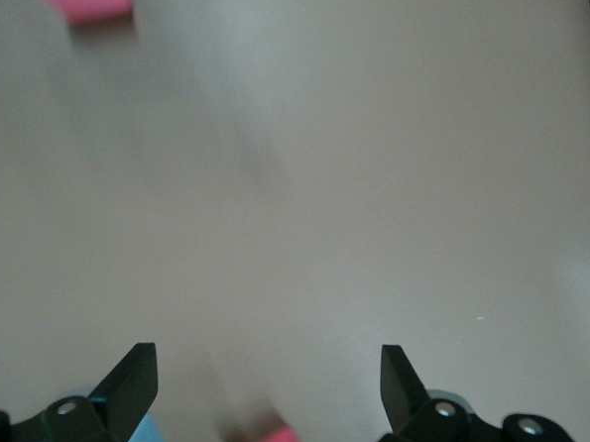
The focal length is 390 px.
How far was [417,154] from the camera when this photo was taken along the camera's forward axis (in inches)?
14.31

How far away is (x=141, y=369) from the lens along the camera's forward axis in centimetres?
13.5

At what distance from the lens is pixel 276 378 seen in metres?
0.368

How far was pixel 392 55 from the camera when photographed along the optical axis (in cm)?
35.8

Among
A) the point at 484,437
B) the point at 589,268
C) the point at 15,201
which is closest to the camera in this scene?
the point at 484,437

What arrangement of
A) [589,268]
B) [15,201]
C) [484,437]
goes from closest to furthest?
[484,437], [15,201], [589,268]

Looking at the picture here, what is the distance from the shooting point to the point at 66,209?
0.353 meters

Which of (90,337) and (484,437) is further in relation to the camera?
(90,337)

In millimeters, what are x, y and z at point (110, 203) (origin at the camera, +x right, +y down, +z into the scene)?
(-171, -16, 355)

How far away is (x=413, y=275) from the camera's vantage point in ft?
1.210

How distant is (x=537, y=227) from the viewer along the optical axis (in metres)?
0.372

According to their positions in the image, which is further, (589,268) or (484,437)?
(589,268)

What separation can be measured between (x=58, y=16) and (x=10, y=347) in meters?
0.310

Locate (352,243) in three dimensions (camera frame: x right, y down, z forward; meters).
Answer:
(0.054, 0.021, 0.365)

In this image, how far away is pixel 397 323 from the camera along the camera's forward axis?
370mm

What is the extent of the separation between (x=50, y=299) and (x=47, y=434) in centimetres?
31.2

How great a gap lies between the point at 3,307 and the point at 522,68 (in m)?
0.540

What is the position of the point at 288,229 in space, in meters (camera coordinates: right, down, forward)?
(-0.006, 0.008, 0.362)

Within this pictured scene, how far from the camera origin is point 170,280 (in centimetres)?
36.0

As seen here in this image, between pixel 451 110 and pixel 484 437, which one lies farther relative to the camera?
pixel 451 110

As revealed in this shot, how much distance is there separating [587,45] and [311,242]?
324mm

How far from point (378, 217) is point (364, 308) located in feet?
0.289

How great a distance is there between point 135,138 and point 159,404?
0.254 metres
